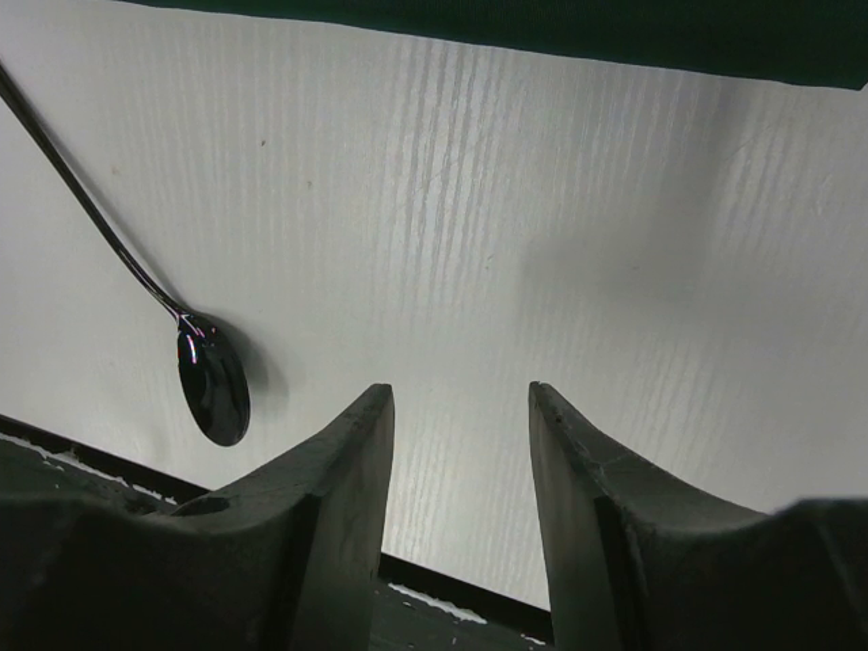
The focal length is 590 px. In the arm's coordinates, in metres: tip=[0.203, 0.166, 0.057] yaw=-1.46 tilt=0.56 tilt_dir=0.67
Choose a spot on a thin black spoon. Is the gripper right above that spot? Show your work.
Thin black spoon: at (214, 380)
Spot straight below the gripper: (509, 317)
Error right in the picture ~ -0.115 m
Error up in the picture ~ -0.038 m
Picture right, in the arm's axes = (cos(yaw), sin(yaw)) = (cos(-1.46), sin(-1.46)) = (0.111, -0.994)
Picture up, in the arm's axes = (-sin(yaw), cos(yaw)) = (0.994, 0.111)
Move = error right * picture right + error up * picture up = -0.115 * (0.111, -0.994) + (-0.038) * (0.994, 0.111) = (-0.051, 0.110) m
Target = tip + move = (0.203, 0.166) + (-0.051, 0.110) = (0.152, 0.276) m
Length of the move = sqrt((-0.051)**2 + 0.110**2) = 0.121 m
Lined up (within 0.02 m)? 0.121 >= 0.02, so no
